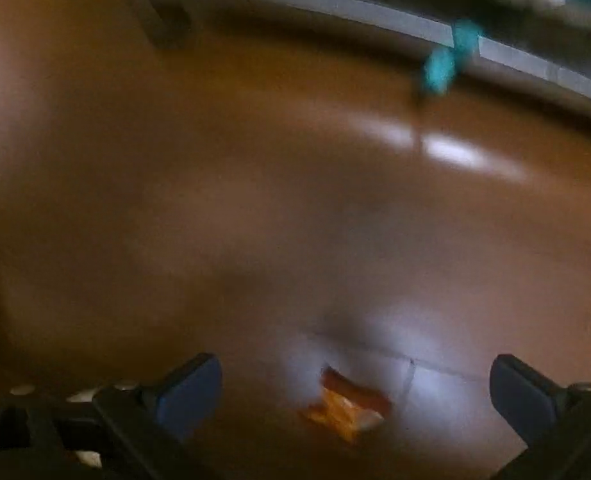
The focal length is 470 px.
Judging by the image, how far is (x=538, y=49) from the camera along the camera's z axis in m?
0.273

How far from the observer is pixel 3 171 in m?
0.438

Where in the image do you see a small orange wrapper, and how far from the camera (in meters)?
(346,406), 0.330 meters

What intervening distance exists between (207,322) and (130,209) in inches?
4.85

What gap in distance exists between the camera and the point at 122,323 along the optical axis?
1.286ft

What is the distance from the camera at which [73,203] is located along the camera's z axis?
0.418 metres

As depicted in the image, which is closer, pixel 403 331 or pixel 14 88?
pixel 403 331

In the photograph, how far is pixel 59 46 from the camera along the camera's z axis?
0.455 meters

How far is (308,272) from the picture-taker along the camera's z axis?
37.8 cm

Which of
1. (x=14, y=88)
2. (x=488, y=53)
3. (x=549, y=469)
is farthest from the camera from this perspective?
(x=14, y=88)

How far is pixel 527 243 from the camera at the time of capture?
1.176 feet

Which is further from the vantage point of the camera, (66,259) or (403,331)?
(66,259)

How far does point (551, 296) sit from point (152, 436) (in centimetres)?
36.0

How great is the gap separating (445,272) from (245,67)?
25.3 centimetres

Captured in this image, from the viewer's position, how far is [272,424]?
1.190 ft

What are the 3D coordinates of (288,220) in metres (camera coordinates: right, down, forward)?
(-0.006, -0.016, 0.387)

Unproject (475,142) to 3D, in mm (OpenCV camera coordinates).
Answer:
(151, -84, 378)

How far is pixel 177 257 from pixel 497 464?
0.316 m
